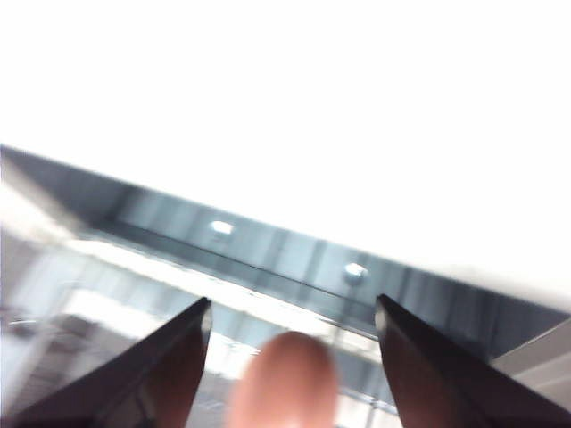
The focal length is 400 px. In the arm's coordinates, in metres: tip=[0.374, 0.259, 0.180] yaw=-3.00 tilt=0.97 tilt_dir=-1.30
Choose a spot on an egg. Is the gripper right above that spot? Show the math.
Egg: at (285, 384)
Going straight down, the gripper lands at: (295, 309)
Offset right in the picture: about -0.012 m
Offset up in the picture: about -0.012 m
Picture right, in the arm's axes = (cos(yaw), sin(yaw)) = (cos(-3.00), sin(-3.00)) = (-0.990, -0.141)
Picture up, in the arm's axes = (-sin(yaw), cos(yaw)) = (0.141, -0.990)
Move = offset right * picture right + offset up * picture up = -0.012 * (-0.990, -0.141) + (-0.012) * (0.141, -0.990) = (0.010, 0.014) m
Goal = tip + move = (0.374, 0.259) + (0.010, 0.014) = (0.384, 0.273) m
Length of the move = sqrt(0.010^2 + 0.014^2) = 0.017 m
Lined up (within 0.02 m)? 0.017 < 0.02, so yes
